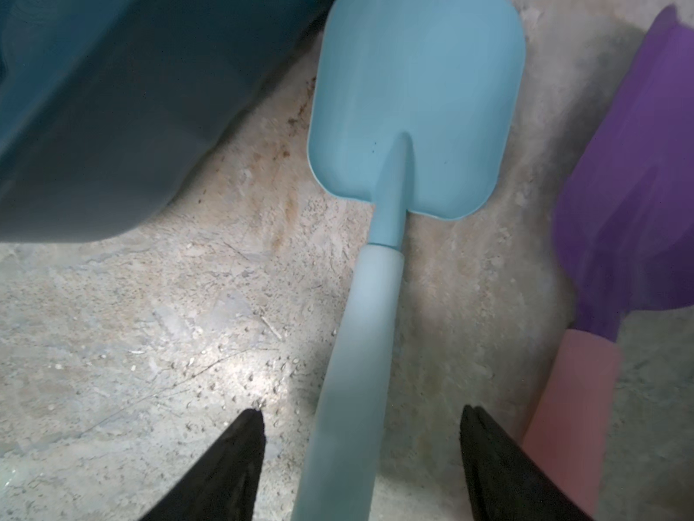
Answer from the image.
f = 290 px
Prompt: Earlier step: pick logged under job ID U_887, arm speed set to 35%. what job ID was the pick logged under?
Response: The pick was logged under job ID U_887.

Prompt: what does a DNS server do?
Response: It translates domain names into IP addresses so computers can find each other on a network.

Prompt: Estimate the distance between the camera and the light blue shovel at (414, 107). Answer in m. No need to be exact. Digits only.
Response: 0.12

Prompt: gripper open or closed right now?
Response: Open

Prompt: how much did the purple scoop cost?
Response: The photo can't tell me what the purple scoop cost.

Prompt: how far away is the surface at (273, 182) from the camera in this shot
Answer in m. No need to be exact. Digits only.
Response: 0.12

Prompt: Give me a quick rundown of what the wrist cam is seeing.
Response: A light blue scoop with a paler handle lies on a mottled beige, stone-like surface, with its handle running down between two dark gripper fingers. To the right is a purple scoop with a pink handle, partly cut off by the frame. A dark blue-grey plastic container fills the upper left corner.

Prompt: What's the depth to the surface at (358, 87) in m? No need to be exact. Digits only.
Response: 0.12

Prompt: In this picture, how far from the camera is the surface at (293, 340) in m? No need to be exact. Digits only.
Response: 0.12

